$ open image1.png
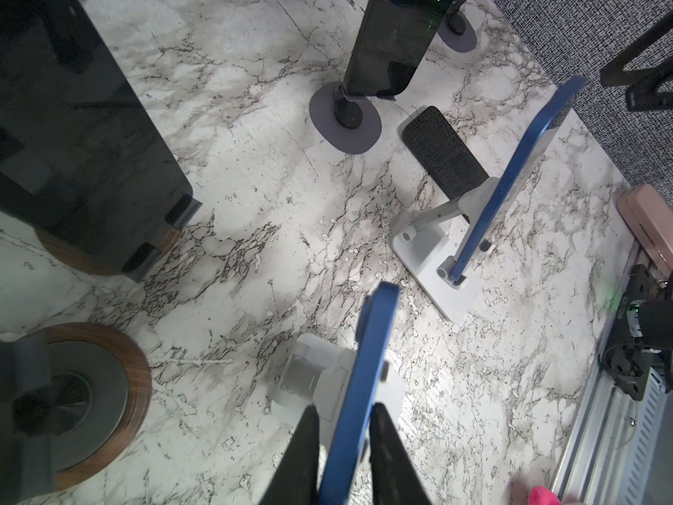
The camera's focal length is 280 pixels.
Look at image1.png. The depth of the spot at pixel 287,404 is 0.221 meters.
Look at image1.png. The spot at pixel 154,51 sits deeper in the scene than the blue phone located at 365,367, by 0.192 meters.
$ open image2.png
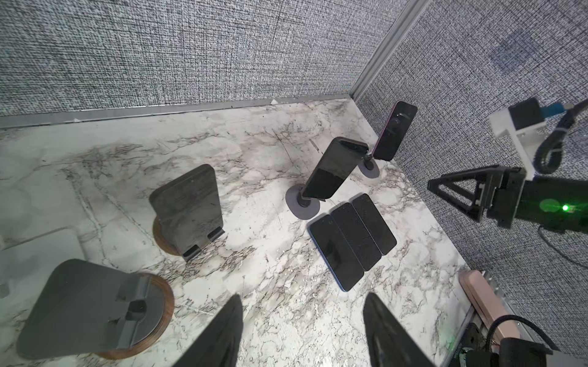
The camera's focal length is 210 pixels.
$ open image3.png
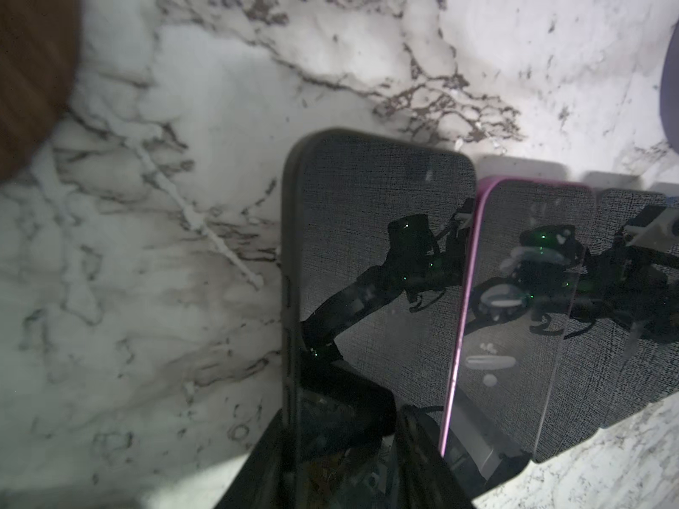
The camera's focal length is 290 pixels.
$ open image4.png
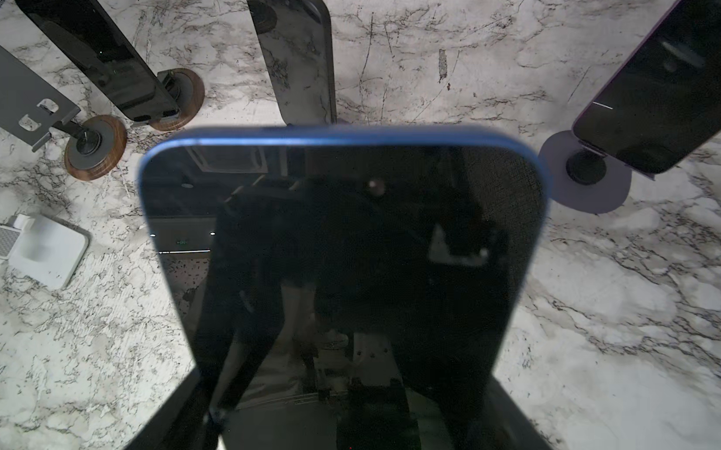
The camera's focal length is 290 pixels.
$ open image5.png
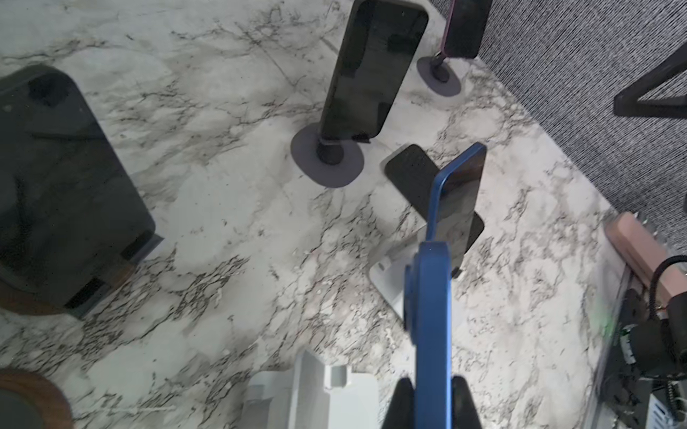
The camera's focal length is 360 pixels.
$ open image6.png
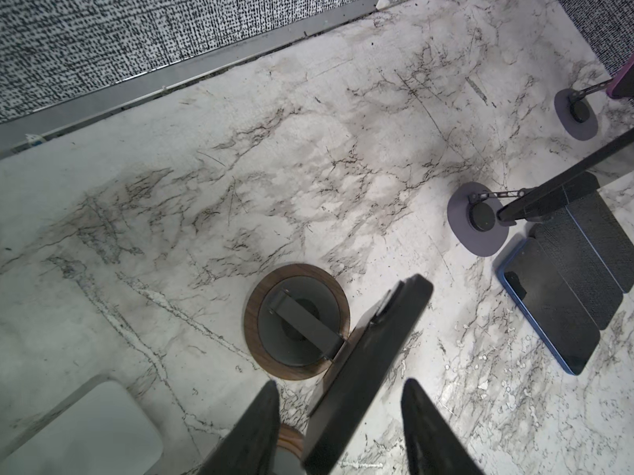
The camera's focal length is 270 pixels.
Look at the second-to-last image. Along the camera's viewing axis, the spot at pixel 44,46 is 0.393 meters out.
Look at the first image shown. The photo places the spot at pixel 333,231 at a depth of 0.281 meters.
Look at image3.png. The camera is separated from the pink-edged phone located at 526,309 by 0.121 meters.
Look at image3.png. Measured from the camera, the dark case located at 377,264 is 0.082 meters away.
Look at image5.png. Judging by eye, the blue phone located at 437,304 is 0.076 meters from the camera.
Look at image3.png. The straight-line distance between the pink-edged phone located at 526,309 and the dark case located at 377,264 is 0.082 meters.
